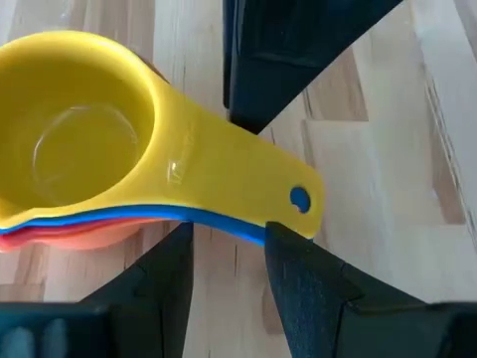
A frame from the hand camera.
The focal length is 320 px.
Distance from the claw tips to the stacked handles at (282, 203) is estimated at 2.2 centimeters.
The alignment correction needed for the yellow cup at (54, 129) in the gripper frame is 7.4 centimeters to the left and 3.0 centimeters up.
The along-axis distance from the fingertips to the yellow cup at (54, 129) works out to 3.9 centimeters.
